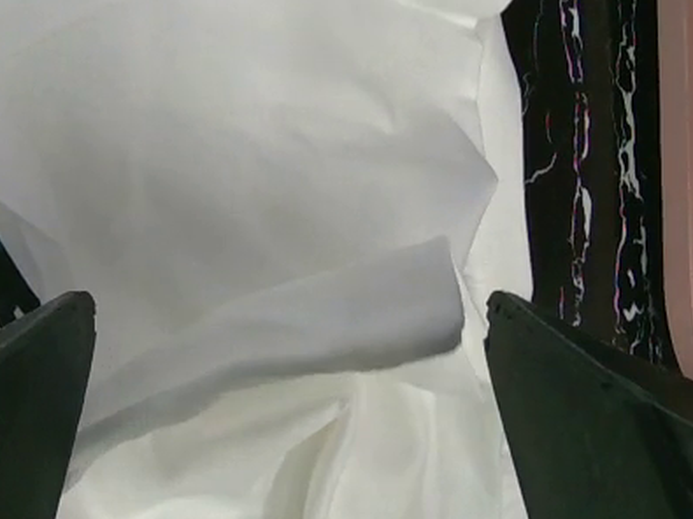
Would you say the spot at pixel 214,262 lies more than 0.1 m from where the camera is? yes
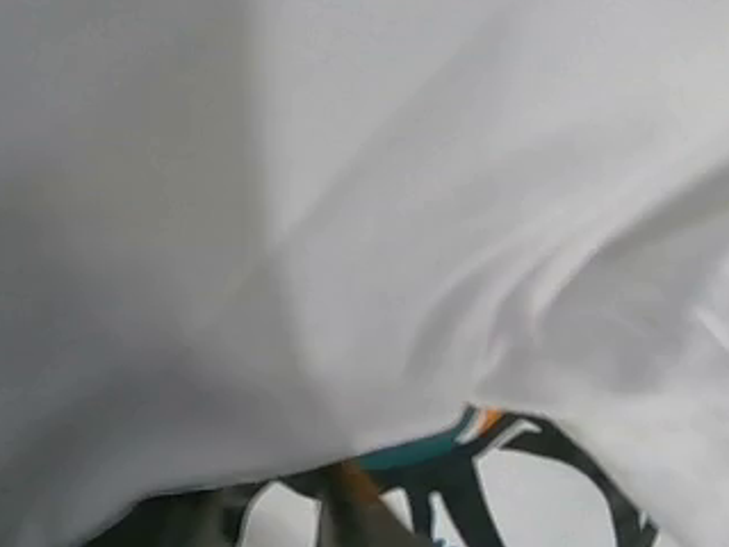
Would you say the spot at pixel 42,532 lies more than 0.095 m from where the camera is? yes
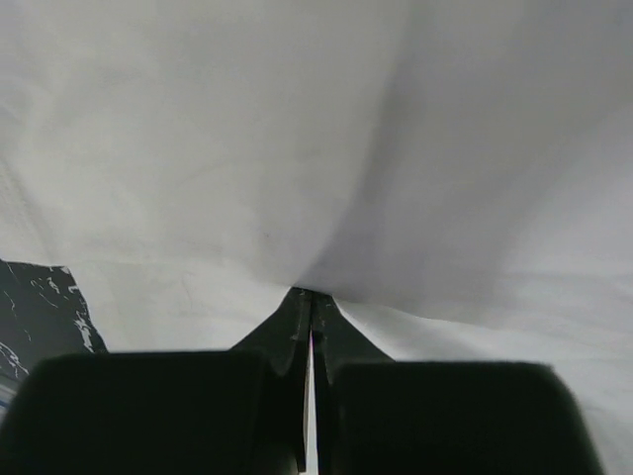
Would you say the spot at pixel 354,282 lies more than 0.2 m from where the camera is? no
